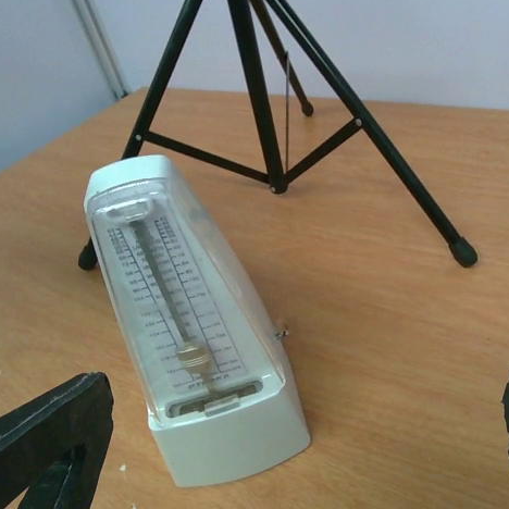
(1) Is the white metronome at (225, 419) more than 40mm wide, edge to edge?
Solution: yes
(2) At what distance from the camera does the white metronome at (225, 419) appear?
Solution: 245mm
